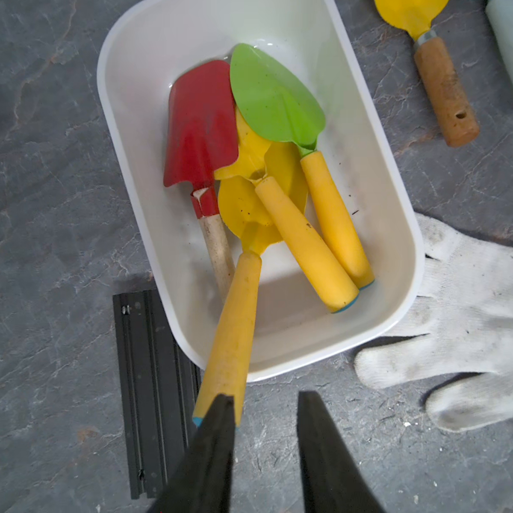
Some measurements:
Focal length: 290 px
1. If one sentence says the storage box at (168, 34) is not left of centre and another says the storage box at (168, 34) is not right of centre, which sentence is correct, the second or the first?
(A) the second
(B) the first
(A) the second
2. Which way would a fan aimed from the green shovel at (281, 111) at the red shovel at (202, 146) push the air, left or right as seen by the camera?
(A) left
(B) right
(A) left
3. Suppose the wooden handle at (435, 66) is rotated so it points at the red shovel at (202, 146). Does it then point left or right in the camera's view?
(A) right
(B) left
(B) left
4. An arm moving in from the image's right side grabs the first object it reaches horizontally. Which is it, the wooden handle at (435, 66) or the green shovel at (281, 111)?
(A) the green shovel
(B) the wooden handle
(B) the wooden handle
